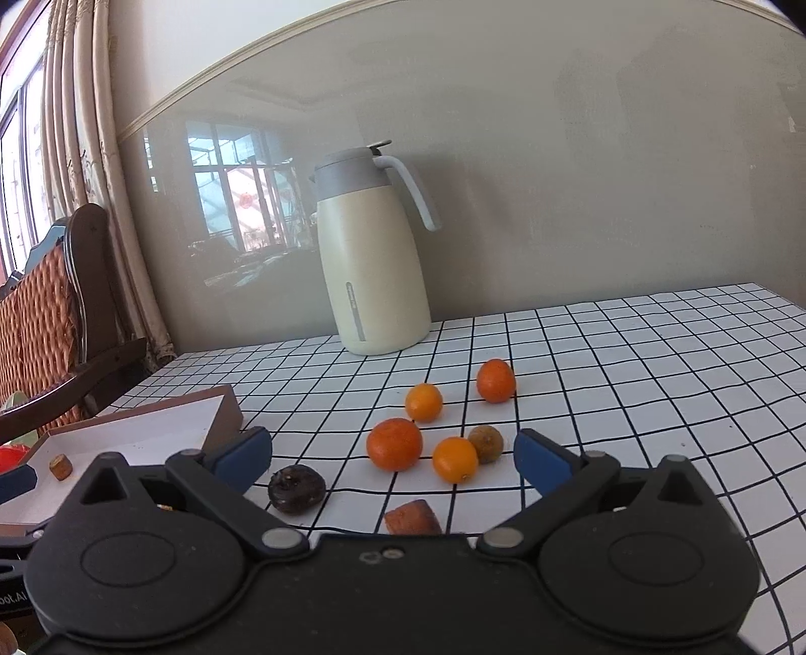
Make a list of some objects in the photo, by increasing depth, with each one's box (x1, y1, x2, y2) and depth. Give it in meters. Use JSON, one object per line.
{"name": "brown cork piece", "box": [384, 499, 442, 536], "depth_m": 0.191}
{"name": "orange fruit", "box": [432, 436, 479, 484], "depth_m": 0.237}
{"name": "dark round fruit", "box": [268, 465, 325, 515], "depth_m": 0.241}
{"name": "brown round fruit", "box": [467, 425, 504, 464], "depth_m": 0.250}
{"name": "orange fruit", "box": [366, 418, 423, 472], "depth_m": 0.261}
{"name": "orange fruit", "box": [476, 359, 516, 403], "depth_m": 0.315}
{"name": "orange fruit", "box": [405, 383, 443, 422], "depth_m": 0.316}
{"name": "white cardboard box", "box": [0, 385, 242, 535], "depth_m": 0.384}
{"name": "cream thermos jug", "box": [312, 141, 438, 355], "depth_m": 0.455}

